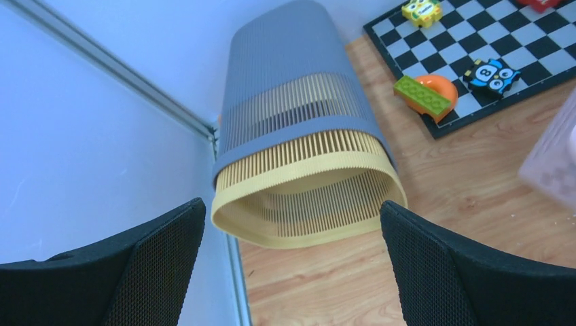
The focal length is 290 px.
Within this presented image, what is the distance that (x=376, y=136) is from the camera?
345 millimetres

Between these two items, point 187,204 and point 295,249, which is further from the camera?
point 295,249

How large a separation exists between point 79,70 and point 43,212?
0.858 ft

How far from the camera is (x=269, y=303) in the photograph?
522 mm

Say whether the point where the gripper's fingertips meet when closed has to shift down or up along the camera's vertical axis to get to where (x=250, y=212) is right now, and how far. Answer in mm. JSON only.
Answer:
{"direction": "down", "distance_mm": 57}

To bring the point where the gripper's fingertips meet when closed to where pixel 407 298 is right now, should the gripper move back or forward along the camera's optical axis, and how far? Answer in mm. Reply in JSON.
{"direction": "back", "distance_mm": 37}

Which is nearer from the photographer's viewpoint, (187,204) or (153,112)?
(187,204)

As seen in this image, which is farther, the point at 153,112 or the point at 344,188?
the point at 153,112

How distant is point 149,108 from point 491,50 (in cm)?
65.8

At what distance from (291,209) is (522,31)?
1.652 ft

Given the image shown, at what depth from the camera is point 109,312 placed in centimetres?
7.2

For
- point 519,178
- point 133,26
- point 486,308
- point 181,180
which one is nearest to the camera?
point 486,308

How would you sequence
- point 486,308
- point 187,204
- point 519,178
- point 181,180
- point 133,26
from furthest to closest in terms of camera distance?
point 181,180 > point 133,26 > point 519,178 > point 187,204 > point 486,308

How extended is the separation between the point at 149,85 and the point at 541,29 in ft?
2.393

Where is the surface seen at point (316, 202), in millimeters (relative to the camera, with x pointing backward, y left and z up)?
(-545, -43, -68)

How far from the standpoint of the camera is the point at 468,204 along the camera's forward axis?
44.9cm

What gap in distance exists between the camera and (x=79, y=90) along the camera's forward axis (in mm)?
470

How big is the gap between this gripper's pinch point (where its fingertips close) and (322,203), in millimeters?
397

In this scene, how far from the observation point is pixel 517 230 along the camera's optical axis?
16.15 inches

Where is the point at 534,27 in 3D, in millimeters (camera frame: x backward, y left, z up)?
(-485, -404, 232)

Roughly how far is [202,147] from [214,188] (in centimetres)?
37.1

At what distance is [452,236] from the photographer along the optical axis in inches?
3.72

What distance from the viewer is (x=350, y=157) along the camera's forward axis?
30.3 cm

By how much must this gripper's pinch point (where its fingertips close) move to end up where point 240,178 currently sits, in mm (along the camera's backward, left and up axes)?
(-192, 61, 4)

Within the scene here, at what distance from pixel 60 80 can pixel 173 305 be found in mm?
496

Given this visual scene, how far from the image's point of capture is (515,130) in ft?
1.505

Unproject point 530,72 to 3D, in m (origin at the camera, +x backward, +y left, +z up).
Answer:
(-0.462, -0.378, 0.150)
